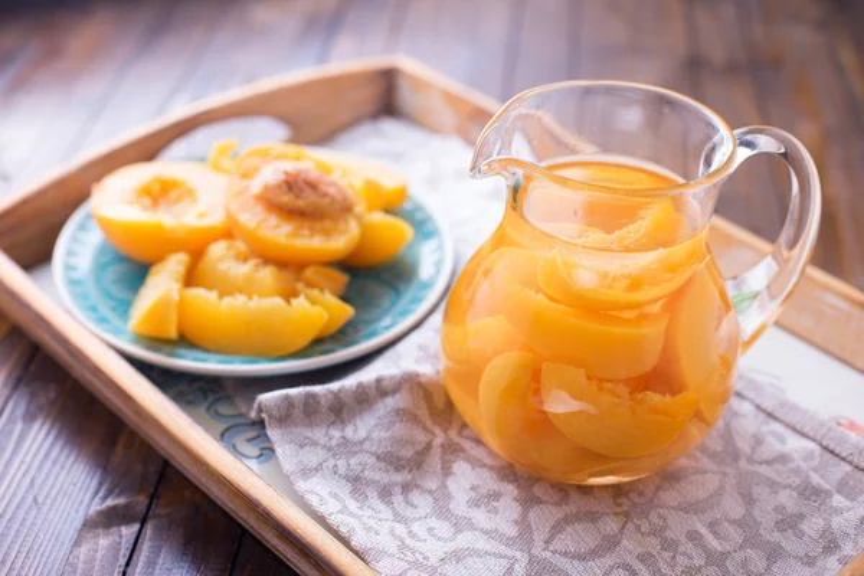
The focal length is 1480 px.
How far from the camera would you say the spot at (193, 388) is? Tell me briefly. -> 73.7 cm from the camera.
What's the distance from my viewpoint to the peach slice in pitcher seen at (586, 334)? Tell me briefly. -> Around 61.1 cm.
What's the distance between the spot at (159, 231) and the ceramic plate seen at (366, 291)? Tell me briefly. -> roughly 11.5 cm
Please tell me the depth of the glass pitcher seen at (612, 281) as seen from the camera. Tell me briefly. -> Approximately 61.4 cm.
What is the distance between the camera and the ceramic plate seen at (366, 291)? Tell me briefly. -> Somewhere near 79.8 cm.
